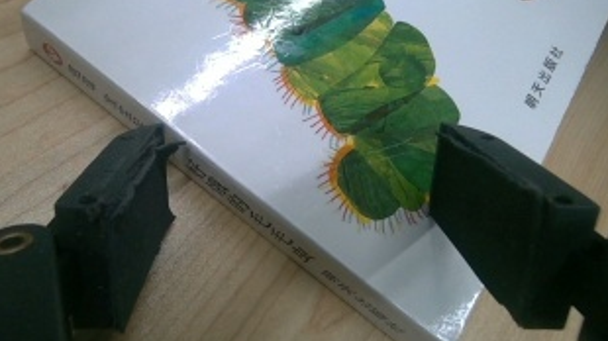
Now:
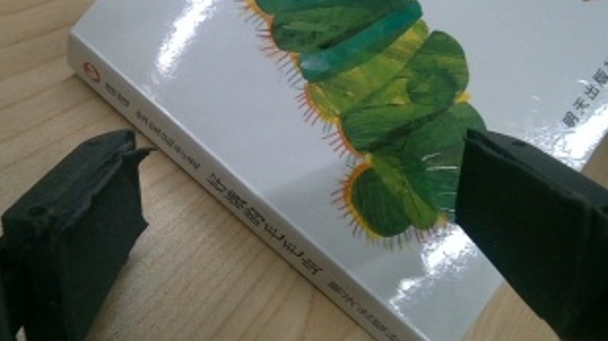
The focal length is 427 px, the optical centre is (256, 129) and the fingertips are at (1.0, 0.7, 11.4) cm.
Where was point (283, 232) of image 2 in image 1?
[269, 220]
